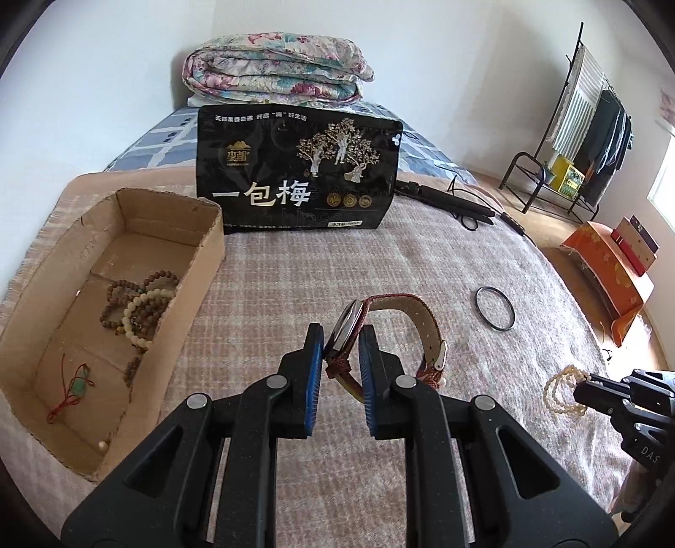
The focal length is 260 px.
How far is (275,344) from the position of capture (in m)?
0.212

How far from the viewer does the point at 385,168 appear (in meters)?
0.300

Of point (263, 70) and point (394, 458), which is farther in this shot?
point (263, 70)

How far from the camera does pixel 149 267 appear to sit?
22.5 centimetres

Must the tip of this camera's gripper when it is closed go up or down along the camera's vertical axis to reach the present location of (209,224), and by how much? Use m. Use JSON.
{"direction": "up", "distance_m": 0.078}

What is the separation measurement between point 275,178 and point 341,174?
0.078 meters

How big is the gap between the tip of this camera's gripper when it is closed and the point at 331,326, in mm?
108

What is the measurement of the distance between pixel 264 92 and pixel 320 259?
88.0cm

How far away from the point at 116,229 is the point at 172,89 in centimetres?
83.3

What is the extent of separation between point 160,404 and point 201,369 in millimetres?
49

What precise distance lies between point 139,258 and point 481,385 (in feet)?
1.275

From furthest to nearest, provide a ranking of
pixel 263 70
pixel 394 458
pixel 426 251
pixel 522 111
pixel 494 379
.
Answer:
pixel 522 111
pixel 263 70
pixel 426 251
pixel 494 379
pixel 394 458

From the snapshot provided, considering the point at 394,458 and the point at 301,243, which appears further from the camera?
the point at 301,243

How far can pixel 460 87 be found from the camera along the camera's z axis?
129.5 cm

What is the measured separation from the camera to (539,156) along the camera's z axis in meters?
1.508

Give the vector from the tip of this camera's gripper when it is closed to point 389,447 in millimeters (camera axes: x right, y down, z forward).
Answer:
(39, 106, 33)

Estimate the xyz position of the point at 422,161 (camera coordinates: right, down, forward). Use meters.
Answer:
(0.229, -0.285, 0.645)

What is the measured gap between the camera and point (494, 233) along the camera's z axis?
0.436 metres

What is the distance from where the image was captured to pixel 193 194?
0.334 m

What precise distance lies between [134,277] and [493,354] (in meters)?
0.398

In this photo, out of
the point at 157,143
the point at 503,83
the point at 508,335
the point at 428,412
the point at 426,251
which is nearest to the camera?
the point at 428,412

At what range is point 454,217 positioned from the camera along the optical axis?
44.2 cm

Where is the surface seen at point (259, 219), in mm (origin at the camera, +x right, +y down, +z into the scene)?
(-92, -54, 291)

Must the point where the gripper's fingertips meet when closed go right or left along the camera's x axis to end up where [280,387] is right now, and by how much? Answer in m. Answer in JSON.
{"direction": "left", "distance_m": 0.018}

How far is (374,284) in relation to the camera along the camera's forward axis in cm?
28.2

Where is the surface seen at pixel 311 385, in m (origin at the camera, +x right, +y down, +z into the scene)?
(-0.009, 0.040, 0.080)

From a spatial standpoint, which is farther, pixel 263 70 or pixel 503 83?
pixel 503 83
